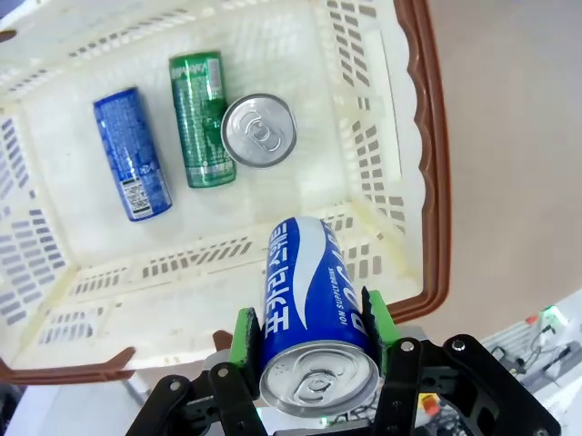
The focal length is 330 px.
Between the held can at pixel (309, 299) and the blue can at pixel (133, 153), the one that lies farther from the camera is the blue can.
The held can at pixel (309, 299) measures 4.1 centimeters across.
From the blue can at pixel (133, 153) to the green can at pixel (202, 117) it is 7.6 centimeters.
